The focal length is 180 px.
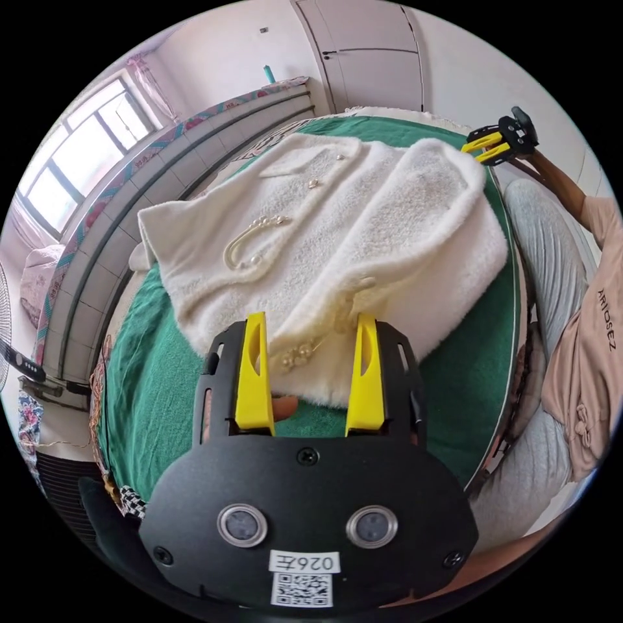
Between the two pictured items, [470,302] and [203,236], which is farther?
[203,236]

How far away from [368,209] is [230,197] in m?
0.357

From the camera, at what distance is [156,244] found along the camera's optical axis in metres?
0.330

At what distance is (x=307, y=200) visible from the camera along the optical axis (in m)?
0.329

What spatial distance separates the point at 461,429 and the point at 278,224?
439mm

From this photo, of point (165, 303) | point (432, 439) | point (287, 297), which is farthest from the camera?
point (165, 303)

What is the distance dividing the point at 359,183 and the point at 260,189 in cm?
25.6

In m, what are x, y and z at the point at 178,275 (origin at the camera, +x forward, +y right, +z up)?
(0.325, -0.294, 0.090)

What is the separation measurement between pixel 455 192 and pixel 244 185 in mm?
501

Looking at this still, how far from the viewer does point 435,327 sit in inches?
7.02

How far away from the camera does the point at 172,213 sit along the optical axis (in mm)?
321

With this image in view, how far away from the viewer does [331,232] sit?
0.940ft

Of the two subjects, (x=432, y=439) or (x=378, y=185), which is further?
(x=378, y=185)

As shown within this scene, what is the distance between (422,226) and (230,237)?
367 millimetres

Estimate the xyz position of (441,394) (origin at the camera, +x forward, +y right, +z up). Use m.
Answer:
(0.175, 0.153, -0.093)

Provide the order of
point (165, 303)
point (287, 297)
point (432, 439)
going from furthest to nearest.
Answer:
point (165, 303) → point (287, 297) → point (432, 439)

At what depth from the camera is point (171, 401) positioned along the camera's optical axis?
26.3 cm

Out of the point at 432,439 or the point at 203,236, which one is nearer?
the point at 432,439

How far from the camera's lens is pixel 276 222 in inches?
12.85

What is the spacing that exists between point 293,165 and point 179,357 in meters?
0.535

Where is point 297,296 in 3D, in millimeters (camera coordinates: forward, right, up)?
(256, -23, 28)

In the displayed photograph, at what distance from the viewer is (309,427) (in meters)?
0.197

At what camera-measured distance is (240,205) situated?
0.389 meters
